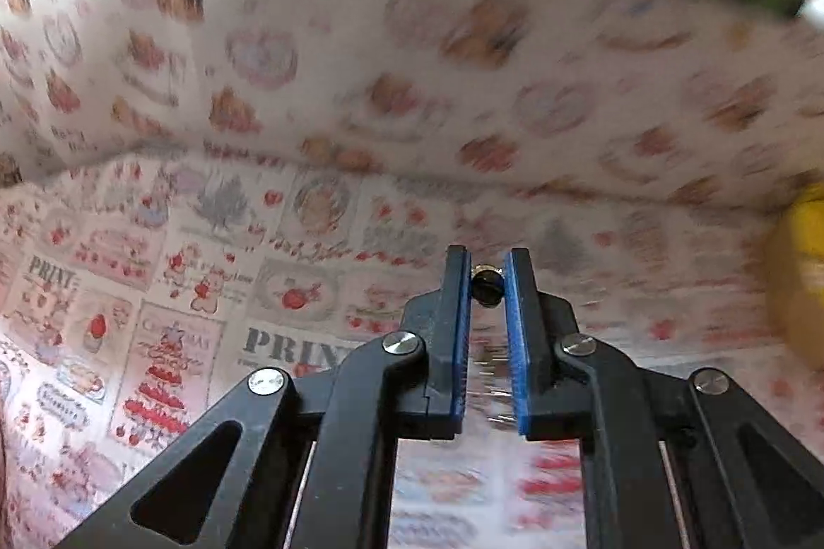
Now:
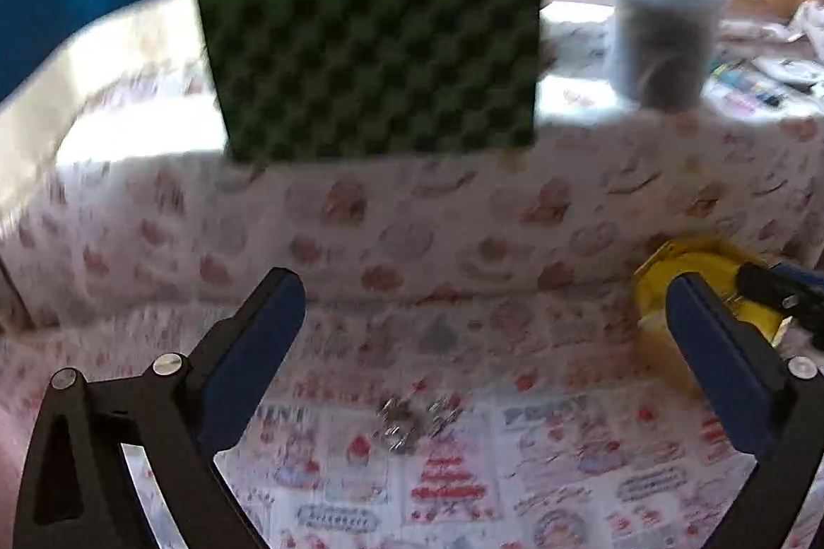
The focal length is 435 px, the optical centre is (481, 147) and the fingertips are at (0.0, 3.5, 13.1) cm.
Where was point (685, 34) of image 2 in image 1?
out of view
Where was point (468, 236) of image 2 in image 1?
[634, 119]
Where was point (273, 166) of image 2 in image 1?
out of view
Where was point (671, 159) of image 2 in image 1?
out of view
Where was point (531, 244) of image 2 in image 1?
[695, 147]
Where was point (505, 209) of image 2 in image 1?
[696, 96]
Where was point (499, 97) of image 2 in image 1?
out of view
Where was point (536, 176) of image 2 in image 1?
[752, 64]
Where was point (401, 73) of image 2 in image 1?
out of view
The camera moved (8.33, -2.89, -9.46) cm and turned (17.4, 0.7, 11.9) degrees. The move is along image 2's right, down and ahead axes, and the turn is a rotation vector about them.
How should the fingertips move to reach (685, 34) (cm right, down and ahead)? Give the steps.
Match in image 1: out of view, so can't triangulate
Estimated depth ≈ 26.1 cm
Right of the camera ≈ 13.7 cm
Down from the camera ≈ -7.5 cm
Offset = (right, down, depth) − fingertips = (13.7, -7.5, 26.1) − (0.0, 3.5, 13.1) = (13.7, -11.0, 13.0) cm
Between the fingers? no
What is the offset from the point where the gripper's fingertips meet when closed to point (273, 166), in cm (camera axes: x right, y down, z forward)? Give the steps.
Match in image 1: out of view, so can't triangulate
Estimated depth ≈ 24.7 cm
Right of the camera ≈ -12.8 cm
Down from the camera ≈ 1.2 cm
Offset = (right, down, depth) − fingertips = (-12.8, 1.2, 24.7) − (0.0, 3.5, 13.1) = (-12.8, -2.3, 11.6) cm
Between the fingers? no
